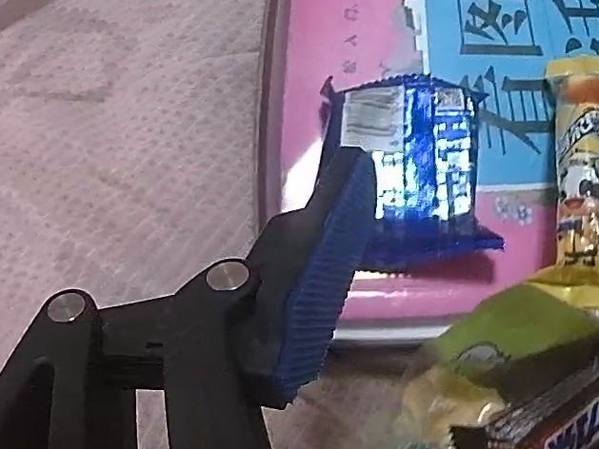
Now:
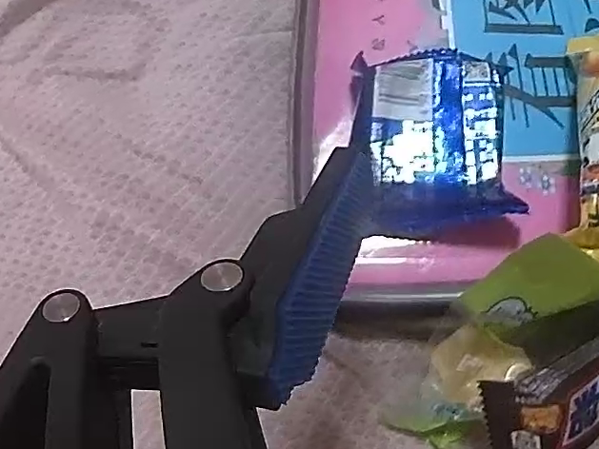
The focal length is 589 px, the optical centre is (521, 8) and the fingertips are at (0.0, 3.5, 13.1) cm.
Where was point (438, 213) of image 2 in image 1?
[410, 249]
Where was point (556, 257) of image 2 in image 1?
[529, 302]
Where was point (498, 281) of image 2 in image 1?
[468, 328]
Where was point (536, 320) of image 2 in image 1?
[509, 363]
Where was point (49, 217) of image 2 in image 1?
[16, 244]
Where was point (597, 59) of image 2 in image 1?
[577, 84]
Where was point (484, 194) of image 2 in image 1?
[457, 229]
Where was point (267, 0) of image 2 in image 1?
[235, 19]
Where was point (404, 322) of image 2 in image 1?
[376, 359]
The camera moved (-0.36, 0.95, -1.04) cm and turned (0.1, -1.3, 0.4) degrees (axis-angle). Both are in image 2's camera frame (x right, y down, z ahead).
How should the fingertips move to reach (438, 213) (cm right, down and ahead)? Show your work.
In image 1: (410, 249)
Lens distortion: too large to triangulate
Estimated depth ≈ 19.0 cm
Right of the camera ≈ -2.8 cm
Down from the camera ≈ 6.9 cm
From the fingertips = (right, down, depth) − fingertips = (-2.8, 6.9, 19.0) − (0.0, 3.5, 13.1) = (-2.8, 3.4, 5.9) cm
Between the fingers? no
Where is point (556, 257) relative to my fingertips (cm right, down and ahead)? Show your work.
In image 1: (529, 302)
Lens distortion: too large to triangulate
Estimated depth ≈ 14.8 cm
Right of the camera ≈ 0.9 cm
Down from the camera ≈ 6.7 cm
From the fingertips = (right, down, depth) − fingertips = (0.9, 6.7, 14.8) − (0.0, 3.5, 13.1) = (0.9, 3.2, 1.7) cm
Between the fingers? no
